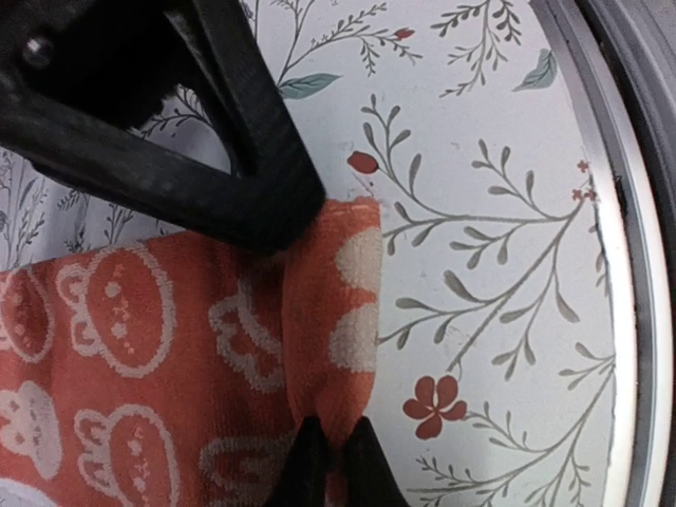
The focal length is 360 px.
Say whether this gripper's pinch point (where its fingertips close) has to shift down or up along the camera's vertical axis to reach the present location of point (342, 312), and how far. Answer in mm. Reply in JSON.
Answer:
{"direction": "up", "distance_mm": 36}

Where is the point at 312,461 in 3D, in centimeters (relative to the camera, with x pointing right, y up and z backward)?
(-0.5, -4.7, -7.0)

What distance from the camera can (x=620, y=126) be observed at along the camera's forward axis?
106mm

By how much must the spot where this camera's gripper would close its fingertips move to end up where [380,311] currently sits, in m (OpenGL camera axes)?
(0.013, 0.033, -0.011)

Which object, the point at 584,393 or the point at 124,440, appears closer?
the point at 584,393

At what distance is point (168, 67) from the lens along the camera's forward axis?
3.28 inches

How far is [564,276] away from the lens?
9.2cm

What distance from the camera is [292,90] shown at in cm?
13.3

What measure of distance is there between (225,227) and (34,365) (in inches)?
6.07

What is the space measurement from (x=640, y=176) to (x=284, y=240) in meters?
0.133

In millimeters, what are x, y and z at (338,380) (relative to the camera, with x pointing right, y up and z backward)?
(1, -32, -84)

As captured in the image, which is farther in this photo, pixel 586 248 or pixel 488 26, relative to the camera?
pixel 488 26

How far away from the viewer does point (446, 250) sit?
0.340 ft

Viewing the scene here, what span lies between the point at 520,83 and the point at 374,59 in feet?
0.183

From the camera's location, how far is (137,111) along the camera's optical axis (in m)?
0.086

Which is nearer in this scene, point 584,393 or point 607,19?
point 584,393

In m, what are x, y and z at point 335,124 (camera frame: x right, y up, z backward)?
(0.000, 0.044, -0.123)

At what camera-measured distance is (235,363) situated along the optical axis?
0.105m

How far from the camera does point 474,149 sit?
0.108 metres

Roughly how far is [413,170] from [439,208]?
0.050 feet

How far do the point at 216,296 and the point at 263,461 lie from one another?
5.4 centimetres

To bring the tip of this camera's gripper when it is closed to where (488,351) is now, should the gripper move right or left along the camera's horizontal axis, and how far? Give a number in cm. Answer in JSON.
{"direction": "right", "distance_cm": 4.4}

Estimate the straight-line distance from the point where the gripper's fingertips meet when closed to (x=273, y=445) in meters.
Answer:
0.020

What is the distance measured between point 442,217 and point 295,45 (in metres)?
0.098

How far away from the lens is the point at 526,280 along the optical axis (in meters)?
0.095
